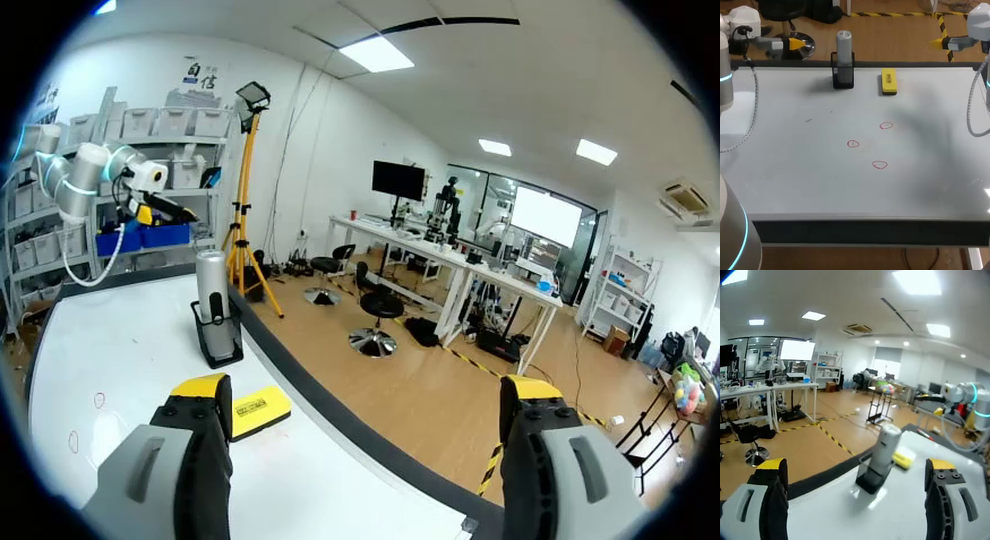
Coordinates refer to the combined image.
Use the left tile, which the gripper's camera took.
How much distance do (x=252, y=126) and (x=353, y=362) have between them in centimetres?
193.3

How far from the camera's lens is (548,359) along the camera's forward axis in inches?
70.74

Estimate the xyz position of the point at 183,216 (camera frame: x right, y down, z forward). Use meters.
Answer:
(-0.388, -0.119, 0.408)

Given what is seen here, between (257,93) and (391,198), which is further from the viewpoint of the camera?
(391,198)

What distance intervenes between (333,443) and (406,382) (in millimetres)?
1317

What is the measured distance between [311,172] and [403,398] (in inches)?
104.04

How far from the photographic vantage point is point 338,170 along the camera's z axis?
3086 millimetres

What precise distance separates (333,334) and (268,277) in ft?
3.697

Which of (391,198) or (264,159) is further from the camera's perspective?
(391,198)

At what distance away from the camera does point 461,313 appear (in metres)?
2.418

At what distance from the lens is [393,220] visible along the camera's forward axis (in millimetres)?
2708

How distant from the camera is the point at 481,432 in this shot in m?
1.029

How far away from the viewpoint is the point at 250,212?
239.4 cm

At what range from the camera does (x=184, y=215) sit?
0.409 metres

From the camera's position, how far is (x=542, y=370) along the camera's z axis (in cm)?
162.5

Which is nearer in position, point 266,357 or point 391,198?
point 266,357

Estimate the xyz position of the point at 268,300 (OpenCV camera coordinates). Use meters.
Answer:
(-0.864, 0.282, 2.106)
